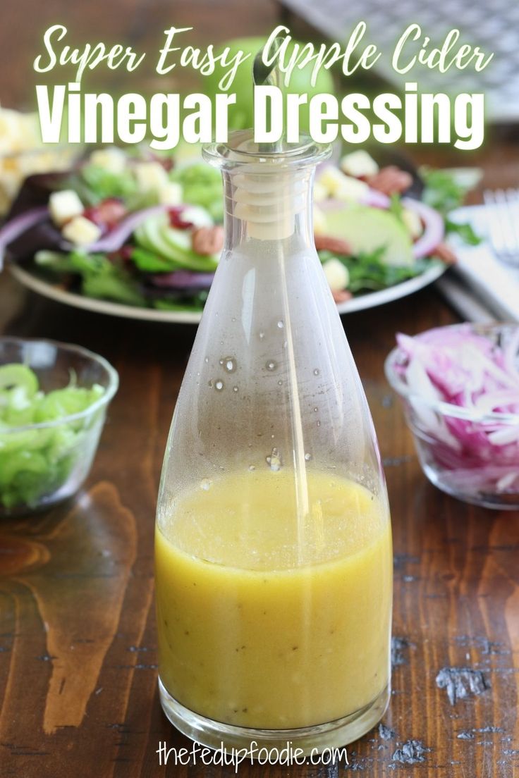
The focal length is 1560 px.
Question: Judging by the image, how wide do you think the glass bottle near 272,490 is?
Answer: around 8 cm

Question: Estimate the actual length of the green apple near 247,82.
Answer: around 8 cm

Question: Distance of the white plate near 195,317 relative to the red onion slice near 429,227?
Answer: around 17 cm

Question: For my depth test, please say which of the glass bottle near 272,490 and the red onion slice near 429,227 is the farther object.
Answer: the red onion slice

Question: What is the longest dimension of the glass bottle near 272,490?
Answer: around 22 cm

